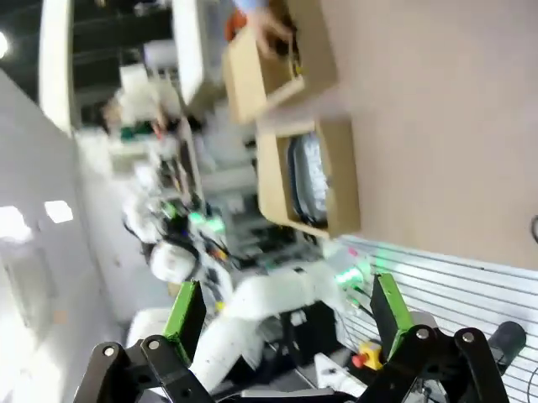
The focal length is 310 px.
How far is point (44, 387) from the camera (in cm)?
175.9
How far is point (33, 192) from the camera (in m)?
2.925
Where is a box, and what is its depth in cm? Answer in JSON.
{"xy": [334, 133], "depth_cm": 59.7}
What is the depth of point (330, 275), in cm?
88.0
